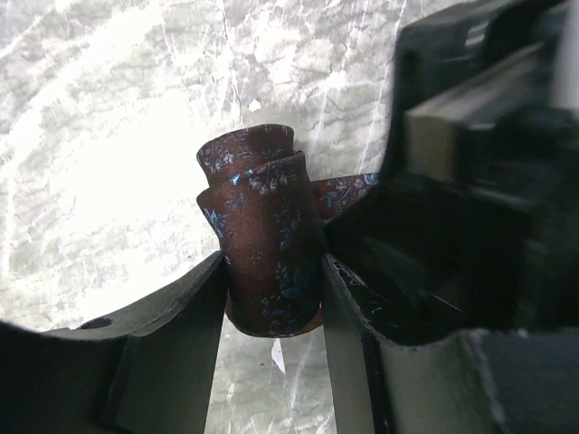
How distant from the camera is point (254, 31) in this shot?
187 millimetres

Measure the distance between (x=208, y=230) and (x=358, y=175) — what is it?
0.09m

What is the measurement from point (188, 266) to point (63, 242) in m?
0.07

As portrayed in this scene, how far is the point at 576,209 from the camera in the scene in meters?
0.05

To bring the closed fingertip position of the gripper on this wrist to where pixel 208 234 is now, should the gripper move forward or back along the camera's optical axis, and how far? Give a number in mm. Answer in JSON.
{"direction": "forward", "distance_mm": 46}

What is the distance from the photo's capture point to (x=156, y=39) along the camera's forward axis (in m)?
0.18

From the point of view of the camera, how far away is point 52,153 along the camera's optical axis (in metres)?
0.19

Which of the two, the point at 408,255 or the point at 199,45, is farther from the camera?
the point at 199,45

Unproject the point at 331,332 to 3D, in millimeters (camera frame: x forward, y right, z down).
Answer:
(116, 14, 37)

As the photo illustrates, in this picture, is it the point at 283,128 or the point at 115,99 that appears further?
the point at 115,99

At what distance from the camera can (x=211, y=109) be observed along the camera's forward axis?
0.19 metres

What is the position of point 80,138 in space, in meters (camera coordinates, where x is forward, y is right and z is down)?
(0.188, -0.112, -0.043)

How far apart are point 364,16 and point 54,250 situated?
8.29 inches

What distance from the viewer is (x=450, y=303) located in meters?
0.07

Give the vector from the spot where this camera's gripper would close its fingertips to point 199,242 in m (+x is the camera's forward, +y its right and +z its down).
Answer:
(0.046, -0.043, -0.005)

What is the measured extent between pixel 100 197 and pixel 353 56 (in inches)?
6.16

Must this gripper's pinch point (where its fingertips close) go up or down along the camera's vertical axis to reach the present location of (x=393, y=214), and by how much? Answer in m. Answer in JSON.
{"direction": "up", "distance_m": 0.019}

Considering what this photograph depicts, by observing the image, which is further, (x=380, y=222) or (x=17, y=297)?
(x=17, y=297)

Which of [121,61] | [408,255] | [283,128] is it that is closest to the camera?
[408,255]

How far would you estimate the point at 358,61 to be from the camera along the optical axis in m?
0.19

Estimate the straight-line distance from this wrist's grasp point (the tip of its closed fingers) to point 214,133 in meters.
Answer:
0.08

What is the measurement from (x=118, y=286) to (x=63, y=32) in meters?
0.14

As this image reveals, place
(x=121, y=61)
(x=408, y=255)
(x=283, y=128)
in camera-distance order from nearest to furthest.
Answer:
(x=408, y=255) → (x=283, y=128) → (x=121, y=61)

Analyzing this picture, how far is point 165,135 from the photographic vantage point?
19.0 centimetres

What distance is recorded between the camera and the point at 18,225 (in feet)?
0.63

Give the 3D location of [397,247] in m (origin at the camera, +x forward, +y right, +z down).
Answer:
(0.117, 0.036, 0.009)

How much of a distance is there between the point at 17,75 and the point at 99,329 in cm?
18.3
